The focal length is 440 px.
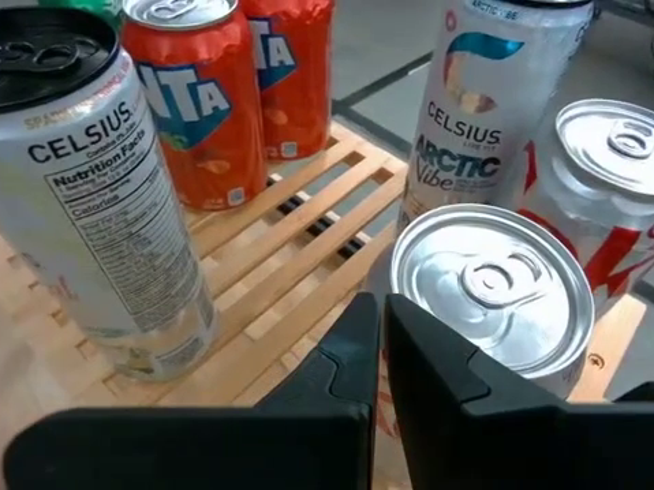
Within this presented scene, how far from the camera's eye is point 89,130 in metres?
0.118

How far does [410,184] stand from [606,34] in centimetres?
304.5

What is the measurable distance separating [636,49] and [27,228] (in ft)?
10.332

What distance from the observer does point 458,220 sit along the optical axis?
0.425ft

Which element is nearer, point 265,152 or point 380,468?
point 380,468

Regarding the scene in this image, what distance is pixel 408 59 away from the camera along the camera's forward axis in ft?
7.914

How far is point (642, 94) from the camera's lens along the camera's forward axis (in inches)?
84.20

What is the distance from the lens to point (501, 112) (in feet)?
0.590

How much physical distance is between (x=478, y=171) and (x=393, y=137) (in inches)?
72.90

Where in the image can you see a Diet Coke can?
[610, 190]

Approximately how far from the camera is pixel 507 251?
0.121 meters

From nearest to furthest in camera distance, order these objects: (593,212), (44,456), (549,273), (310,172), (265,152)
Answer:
(44,456), (549,273), (593,212), (265,152), (310,172)

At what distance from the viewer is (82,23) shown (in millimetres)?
132

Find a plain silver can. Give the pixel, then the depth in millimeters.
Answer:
(494, 294), 112 millimeters

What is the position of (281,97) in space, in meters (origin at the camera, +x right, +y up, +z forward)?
(-0.028, 0.092, 0.276)

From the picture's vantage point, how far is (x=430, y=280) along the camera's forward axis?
0.115m

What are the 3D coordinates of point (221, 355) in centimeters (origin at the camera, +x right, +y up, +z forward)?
(-5.4, -5.8, 23.4)

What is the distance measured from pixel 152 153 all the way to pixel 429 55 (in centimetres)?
258.9

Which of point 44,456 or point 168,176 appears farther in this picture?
point 168,176
